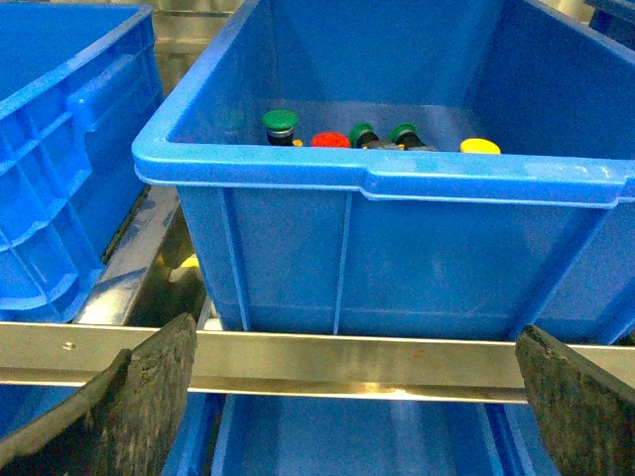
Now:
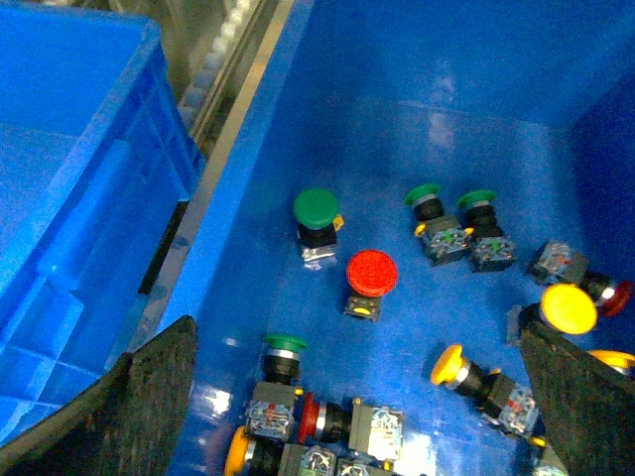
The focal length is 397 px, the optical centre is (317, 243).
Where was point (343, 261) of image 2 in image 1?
hidden
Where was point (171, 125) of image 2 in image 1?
[157, 85]
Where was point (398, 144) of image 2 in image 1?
[336, 121]
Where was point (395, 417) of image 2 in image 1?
hidden
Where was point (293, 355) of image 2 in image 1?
hidden
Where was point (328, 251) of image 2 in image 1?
hidden
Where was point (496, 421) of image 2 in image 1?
hidden
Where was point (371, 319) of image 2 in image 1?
hidden
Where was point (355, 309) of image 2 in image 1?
hidden
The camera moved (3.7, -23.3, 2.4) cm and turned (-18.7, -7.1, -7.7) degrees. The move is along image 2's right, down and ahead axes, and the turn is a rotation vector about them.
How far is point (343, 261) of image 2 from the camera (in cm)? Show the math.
In image 1: hidden, so can't triangulate
Depth ≈ 39.1 cm
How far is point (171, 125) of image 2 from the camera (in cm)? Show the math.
In image 1: (157, 85)
Lens distortion: small
Without the rotation = (157, 85) rotated by (18.7, 7.1, 7.7) degrees = (219, -105)
Disparity in y = -105 − 125 = -230 px
Pixels from centre = -105 − 243 = -348 px
Depth = (focal length × move down − pixels from centre × move ahead) / disparity = (397 × (-23.3) − (-348) × 2.4) / (-230) = (-9250.1 − (-835.2)) / (-230) = -8414.9 / (-230) = 36.6 cm
